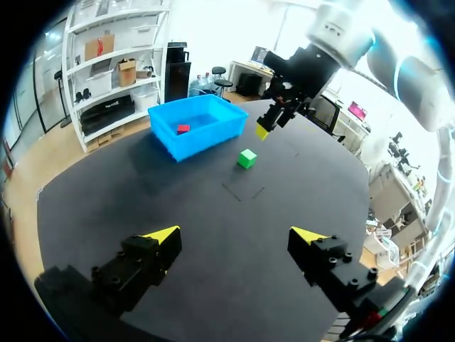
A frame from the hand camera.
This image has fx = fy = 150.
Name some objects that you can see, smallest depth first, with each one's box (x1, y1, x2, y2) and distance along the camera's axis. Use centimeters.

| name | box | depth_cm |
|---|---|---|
| green cube | [238, 149, 257, 169] | 33.4 |
| red block | [177, 125, 190, 135] | 34.4 |
| blue plastic bin | [148, 95, 247, 162] | 45.7 |
| white storage box | [131, 86, 159, 112] | 132.8 |
| black office chair | [306, 96, 346, 142] | 137.0 |
| black office chair | [212, 66, 233, 98] | 201.9 |
| computer monitor | [251, 46, 268, 64] | 223.4 |
| white desk | [226, 61, 273, 95] | 237.3 |

